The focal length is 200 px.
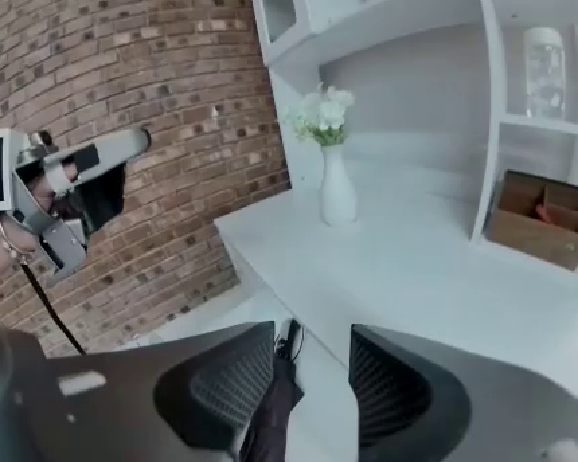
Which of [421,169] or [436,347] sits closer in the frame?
[436,347]

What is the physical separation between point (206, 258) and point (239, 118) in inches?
24.09

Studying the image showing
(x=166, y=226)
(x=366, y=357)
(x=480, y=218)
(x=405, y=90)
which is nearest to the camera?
(x=366, y=357)

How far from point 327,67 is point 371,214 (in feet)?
2.180

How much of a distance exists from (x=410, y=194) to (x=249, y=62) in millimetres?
807

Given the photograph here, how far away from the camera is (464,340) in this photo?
0.181m

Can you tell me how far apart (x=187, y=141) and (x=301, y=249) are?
1.987 ft

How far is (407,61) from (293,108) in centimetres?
45.7

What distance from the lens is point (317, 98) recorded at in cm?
33.9

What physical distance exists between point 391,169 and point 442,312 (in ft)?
1.784

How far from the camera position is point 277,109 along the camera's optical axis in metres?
0.701

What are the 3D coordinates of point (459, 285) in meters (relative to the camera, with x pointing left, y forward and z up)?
(-0.264, 0.249, -0.088)

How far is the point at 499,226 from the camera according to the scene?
257 mm

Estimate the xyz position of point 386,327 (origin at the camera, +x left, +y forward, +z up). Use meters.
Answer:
(-0.127, 0.237, -0.130)

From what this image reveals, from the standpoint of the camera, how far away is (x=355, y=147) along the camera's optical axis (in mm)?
783

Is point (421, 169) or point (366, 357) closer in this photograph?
point (366, 357)

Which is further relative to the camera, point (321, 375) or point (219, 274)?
point (219, 274)

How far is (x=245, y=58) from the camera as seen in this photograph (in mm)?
674

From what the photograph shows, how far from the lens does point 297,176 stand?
2.749ft

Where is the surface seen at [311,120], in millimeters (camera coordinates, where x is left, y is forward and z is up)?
(-38, 347, 206)

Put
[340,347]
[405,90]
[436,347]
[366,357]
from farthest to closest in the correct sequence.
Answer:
[405,90] → [340,347] → [366,357] → [436,347]

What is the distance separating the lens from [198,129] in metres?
0.700

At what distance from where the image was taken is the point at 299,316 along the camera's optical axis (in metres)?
0.294
